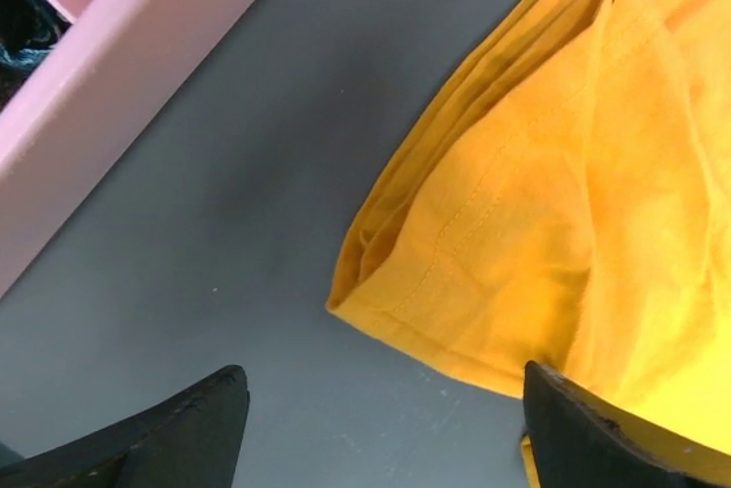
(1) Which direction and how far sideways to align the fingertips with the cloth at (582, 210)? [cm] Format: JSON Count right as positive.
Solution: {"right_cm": 6}
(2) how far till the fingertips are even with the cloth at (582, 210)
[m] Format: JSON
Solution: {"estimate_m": 0.05}
